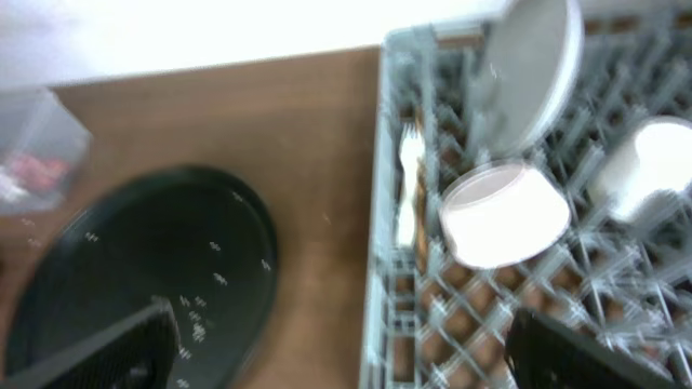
- The cup at pixel [505, 209] sideways from the fingers: how far in cm? Return JSON. Use signs: + is right.
- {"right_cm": 13.8}
- How close are the fingertips to the white fork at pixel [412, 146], distance-wise in cm? Return JSON.
- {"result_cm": 35.6}
